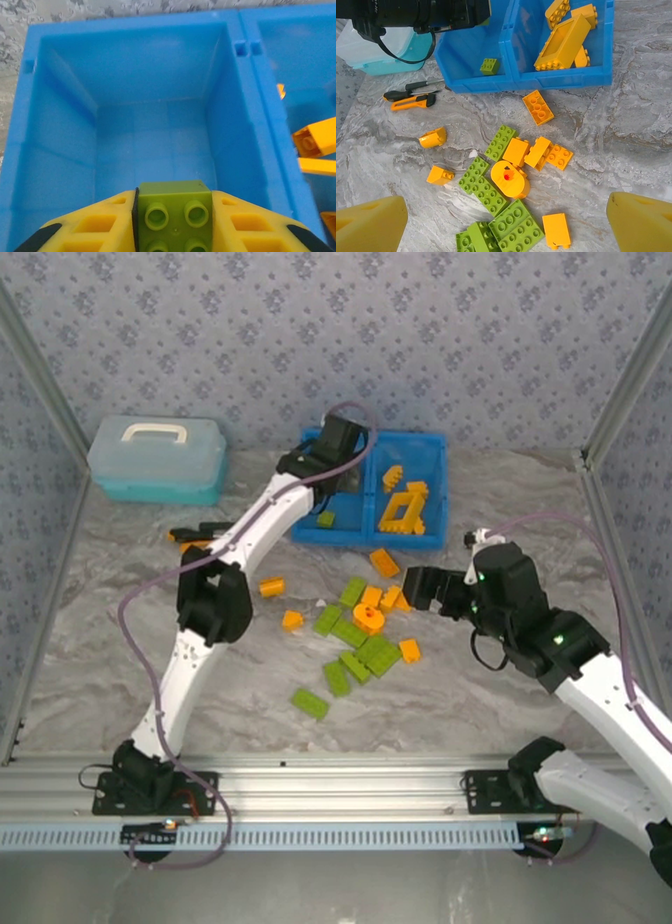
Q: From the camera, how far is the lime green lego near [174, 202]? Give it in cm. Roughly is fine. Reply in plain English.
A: The depth of the lime green lego near [174, 202] is 8 centimeters.
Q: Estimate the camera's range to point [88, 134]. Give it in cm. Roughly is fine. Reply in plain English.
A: The camera's distance to point [88, 134] comes out to 21 centimeters.
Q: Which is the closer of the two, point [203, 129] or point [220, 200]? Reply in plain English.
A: Of point [203, 129] and point [220, 200], the camera is closer to point [220, 200].
